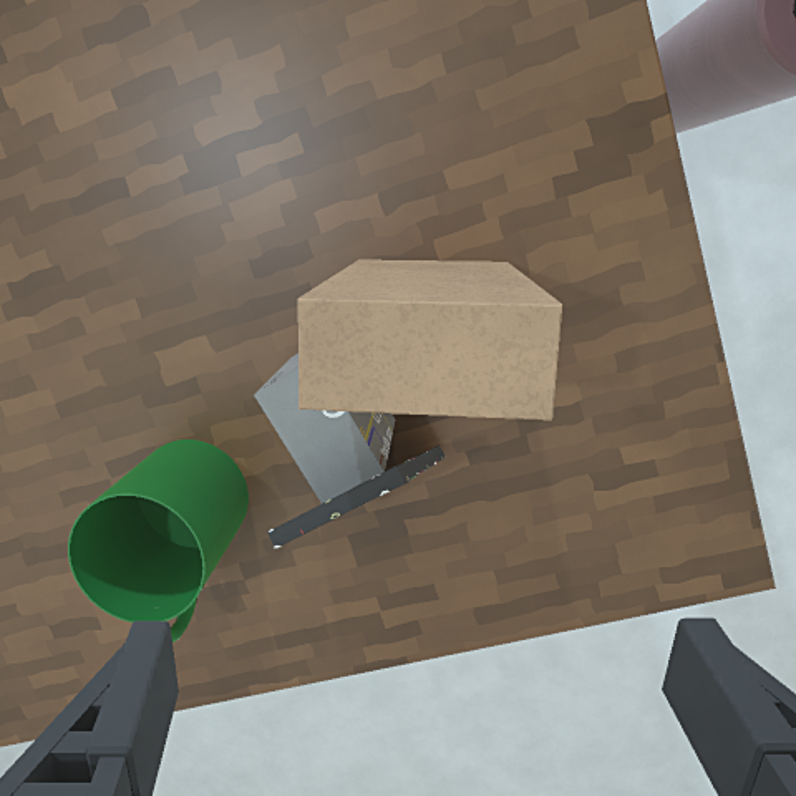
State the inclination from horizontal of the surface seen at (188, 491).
About 90 degrees
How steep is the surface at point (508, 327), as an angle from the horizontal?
About 0 degrees
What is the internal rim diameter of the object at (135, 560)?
About 8.8cm
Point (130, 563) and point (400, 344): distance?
About 32.8cm
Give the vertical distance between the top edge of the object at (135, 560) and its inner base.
About 10.5cm
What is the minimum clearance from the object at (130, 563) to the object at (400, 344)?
About 14.3cm
